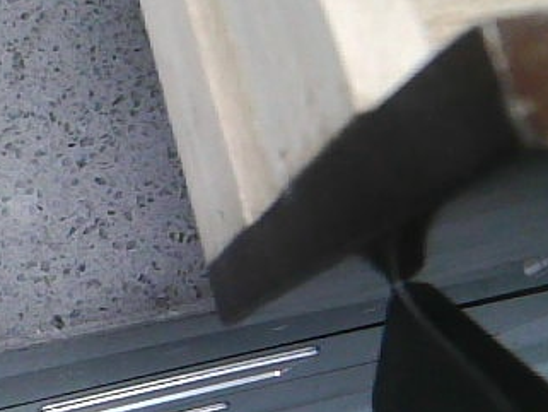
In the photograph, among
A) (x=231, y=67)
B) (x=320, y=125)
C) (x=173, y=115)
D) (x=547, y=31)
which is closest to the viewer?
(x=547, y=31)

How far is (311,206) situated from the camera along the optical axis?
89 mm

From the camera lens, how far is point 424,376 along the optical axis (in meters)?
0.105

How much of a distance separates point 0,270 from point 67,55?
70 millimetres

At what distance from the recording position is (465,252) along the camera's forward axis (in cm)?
11.1

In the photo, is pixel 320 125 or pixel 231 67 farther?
pixel 231 67

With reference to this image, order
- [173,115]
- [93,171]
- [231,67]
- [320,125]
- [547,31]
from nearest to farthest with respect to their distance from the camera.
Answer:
1. [547,31]
2. [320,125]
3. [231,67]
4. [173,115]
5. [93,171]

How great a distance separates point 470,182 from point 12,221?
0.191m

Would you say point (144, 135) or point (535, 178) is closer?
point (535, 178)

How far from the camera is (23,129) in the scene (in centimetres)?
24.3

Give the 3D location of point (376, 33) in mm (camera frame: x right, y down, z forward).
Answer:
(10, -16, 78)

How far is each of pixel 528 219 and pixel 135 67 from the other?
18.6cm

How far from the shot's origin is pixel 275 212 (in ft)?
0.325

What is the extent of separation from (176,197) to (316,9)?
174mm

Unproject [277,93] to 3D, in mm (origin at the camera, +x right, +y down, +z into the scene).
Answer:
(0, -12, 92)

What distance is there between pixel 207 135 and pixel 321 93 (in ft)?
0.123

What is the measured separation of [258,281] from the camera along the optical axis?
0.110 metres

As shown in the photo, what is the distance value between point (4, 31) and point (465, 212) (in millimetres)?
209

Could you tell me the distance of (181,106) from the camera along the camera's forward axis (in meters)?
0.127

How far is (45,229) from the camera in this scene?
0.235 meters

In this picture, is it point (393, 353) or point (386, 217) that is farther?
point (393, 353)

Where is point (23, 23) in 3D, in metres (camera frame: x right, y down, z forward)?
(-0.079, -0.057, 0.254)

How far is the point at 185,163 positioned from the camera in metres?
0.131
